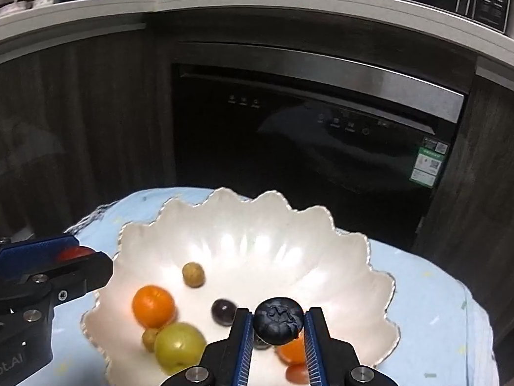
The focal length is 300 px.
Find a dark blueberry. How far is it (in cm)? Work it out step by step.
Position in the image: (277, 323)
Edges: (278, 297), (278, 345)
Apparent size = 345 - 297 = 48 px
Real size: about 2.0 cm
Distance = focal length * real size / apparent size = 300 * 2.0 / 48 = 12.5 cm
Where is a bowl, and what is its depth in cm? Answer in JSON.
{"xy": [258, 249], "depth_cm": 36.2}
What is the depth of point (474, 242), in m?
0.489
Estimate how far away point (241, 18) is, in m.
0.450
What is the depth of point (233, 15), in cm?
45.0
